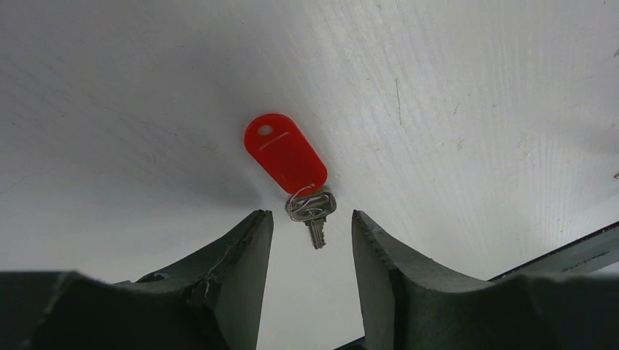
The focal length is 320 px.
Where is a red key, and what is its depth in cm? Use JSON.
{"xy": [278, 146], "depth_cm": 13.0}
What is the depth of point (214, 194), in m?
0.142
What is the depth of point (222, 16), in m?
0.093
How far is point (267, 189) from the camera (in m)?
0.149
